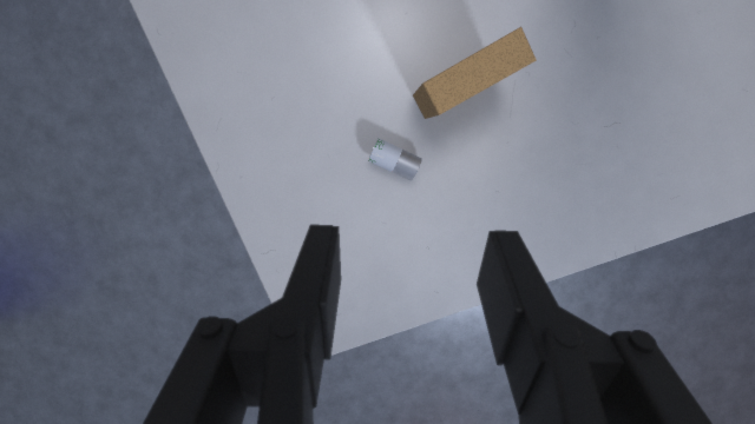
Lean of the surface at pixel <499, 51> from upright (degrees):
90
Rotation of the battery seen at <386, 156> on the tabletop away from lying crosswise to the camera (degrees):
25
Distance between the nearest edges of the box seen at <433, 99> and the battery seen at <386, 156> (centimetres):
3.7
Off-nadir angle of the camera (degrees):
12
